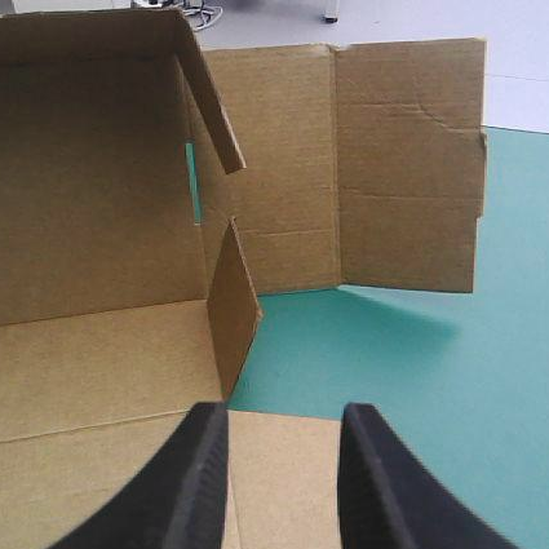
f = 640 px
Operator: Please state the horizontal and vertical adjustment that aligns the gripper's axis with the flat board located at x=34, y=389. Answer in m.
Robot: left 0.162 m, down 0.145 m
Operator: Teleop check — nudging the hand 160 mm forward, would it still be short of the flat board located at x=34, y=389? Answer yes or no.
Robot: yes
